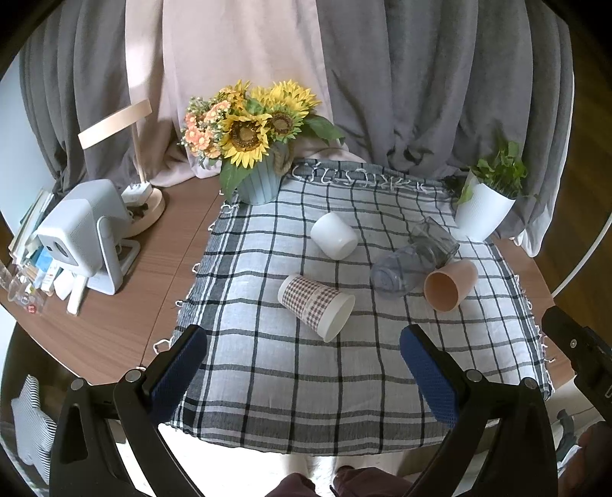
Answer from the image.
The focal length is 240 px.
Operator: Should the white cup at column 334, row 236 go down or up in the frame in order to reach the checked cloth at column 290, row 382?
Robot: down
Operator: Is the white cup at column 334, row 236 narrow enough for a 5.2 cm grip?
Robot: no
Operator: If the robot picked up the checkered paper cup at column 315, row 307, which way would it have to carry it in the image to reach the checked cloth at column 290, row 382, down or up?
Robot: down
